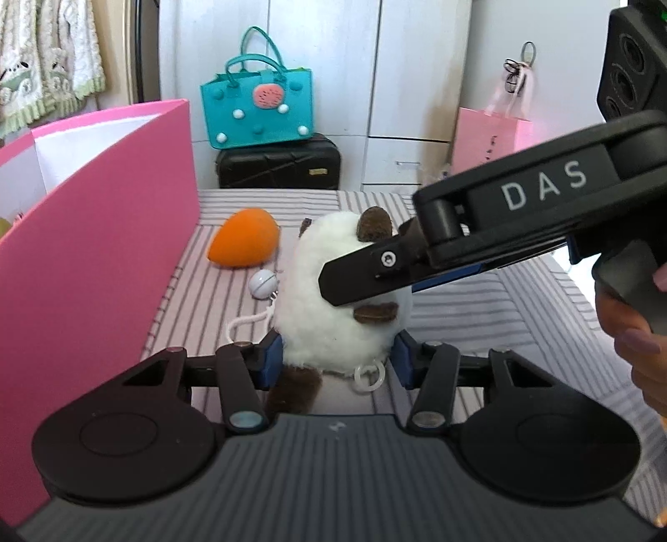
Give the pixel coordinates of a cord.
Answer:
(243, 319)

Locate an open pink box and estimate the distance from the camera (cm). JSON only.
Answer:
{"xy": [96, 234], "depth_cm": 10.9}

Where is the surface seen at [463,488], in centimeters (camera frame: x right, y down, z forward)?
(2.1, 3.8, 3.8)

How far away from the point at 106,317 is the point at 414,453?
143 millimetres

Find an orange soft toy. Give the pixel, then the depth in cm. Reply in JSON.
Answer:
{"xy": [246, 244], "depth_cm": 20.7}

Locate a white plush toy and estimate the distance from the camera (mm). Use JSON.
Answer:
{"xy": [327, 335], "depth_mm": 132}

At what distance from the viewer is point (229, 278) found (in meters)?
0.21

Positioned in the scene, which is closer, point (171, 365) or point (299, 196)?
point (171, 365)

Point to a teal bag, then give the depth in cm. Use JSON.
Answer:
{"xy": [257, 113], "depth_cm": 75.5}

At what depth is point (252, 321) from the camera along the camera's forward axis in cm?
18.6

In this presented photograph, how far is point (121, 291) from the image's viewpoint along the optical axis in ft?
0.44

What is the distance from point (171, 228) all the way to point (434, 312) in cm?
19.7

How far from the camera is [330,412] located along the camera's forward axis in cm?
14.3

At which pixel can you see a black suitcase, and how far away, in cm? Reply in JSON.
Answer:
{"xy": [279, 163], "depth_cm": 81.1}

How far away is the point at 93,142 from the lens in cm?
21.1

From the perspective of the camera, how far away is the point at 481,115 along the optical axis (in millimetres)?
785

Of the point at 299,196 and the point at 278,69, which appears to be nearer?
the point at 299,196

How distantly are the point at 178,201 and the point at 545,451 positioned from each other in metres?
0.25

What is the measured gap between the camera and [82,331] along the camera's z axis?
96 millimetres

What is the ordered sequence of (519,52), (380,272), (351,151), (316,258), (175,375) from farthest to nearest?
(351,151), (519,52), (316,258), (380,272), (175,375)

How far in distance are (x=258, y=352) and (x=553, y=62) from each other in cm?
90.1

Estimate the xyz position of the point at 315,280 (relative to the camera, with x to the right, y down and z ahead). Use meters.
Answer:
(-0.009, 0.010, 0.137)

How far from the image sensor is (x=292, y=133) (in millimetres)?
820
